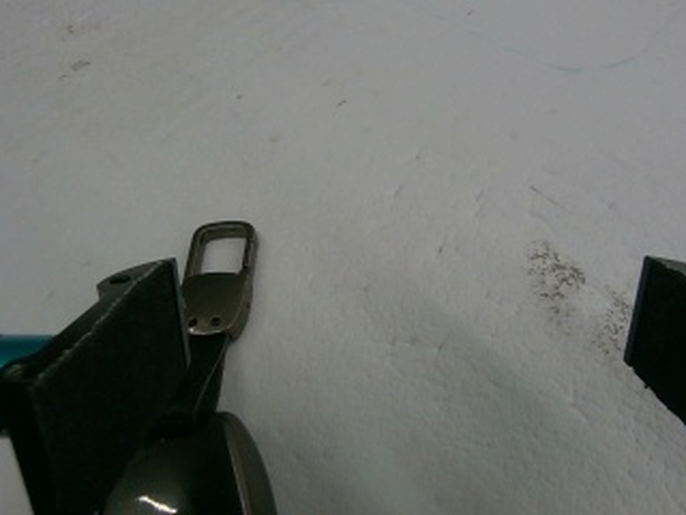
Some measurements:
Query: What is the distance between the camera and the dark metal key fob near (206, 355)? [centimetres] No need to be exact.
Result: About 13 cm.
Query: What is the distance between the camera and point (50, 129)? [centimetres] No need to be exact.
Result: About 19 cm.
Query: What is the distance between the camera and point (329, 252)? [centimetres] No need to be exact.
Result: About 15 cm.
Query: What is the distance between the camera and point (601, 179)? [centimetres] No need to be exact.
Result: About 16 cm.
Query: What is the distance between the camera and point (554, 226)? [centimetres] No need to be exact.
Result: About 15 cm.
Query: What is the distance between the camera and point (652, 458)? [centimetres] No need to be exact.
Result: About 11 cm.
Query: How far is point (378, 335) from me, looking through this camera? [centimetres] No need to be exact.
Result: 14 cm.
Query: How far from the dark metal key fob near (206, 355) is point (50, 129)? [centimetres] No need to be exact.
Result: Estimated: 13 cm.
